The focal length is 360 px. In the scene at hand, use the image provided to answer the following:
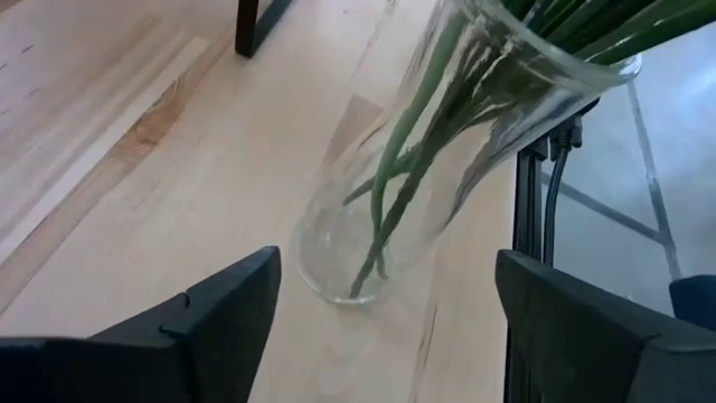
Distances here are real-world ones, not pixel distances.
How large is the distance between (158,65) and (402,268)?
18.0cm

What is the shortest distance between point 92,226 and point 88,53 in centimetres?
10.4

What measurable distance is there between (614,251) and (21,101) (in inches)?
73.64

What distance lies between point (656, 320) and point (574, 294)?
14mm

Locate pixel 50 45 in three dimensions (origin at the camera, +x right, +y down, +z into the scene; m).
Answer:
(-0.163, -0.083, 0.188)

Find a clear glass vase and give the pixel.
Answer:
(369, 214)

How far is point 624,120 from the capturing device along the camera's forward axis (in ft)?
6.815

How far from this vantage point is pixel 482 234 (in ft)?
0.758

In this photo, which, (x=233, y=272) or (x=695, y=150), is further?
(x=695, y=150)

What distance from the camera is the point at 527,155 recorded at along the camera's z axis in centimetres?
28.0

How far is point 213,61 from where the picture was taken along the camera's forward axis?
0.724 feet

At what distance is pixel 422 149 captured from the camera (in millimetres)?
100

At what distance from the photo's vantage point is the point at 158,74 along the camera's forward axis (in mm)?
203

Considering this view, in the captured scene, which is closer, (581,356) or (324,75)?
(581,356)

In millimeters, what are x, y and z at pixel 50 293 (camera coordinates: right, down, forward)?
(-121, 35, 140)

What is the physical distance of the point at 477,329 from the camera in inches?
7.80

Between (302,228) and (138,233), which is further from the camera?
(302,228)

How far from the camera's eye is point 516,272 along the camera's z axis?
0.309ft
